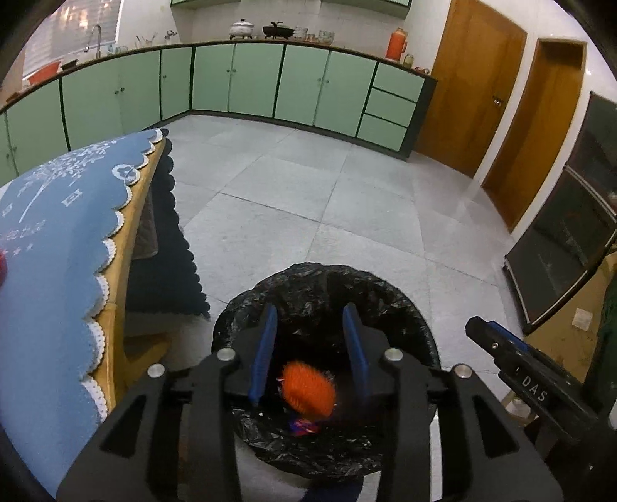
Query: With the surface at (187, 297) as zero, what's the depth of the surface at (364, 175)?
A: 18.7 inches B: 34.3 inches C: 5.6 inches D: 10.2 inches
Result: B
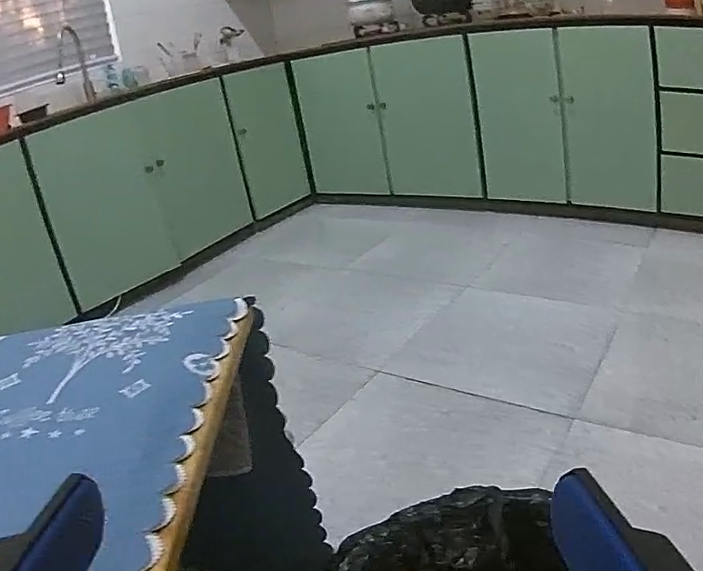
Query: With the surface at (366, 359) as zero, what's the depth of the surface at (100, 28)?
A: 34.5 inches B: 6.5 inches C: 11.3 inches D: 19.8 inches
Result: A
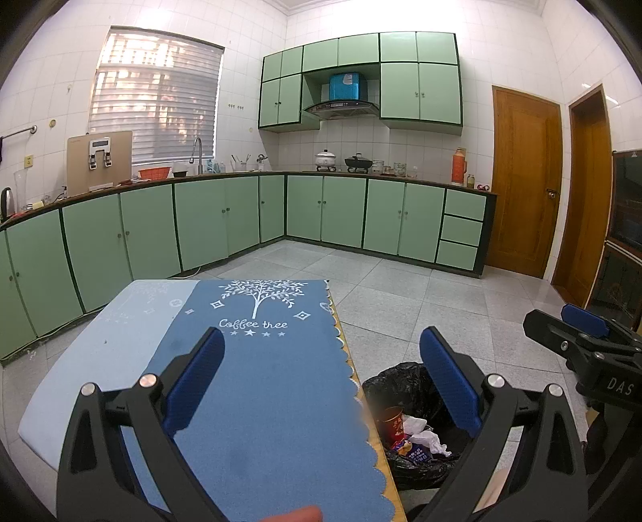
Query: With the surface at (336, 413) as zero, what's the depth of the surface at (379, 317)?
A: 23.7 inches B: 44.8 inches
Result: B
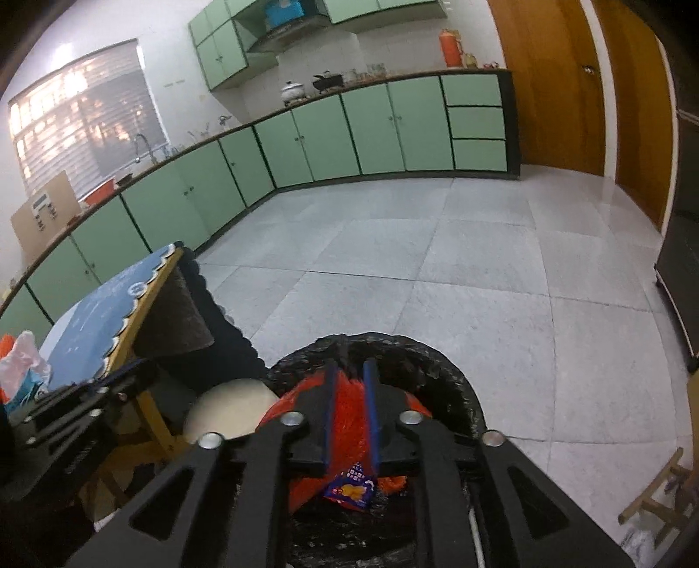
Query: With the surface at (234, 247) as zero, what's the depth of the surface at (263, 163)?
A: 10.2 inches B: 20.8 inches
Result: B
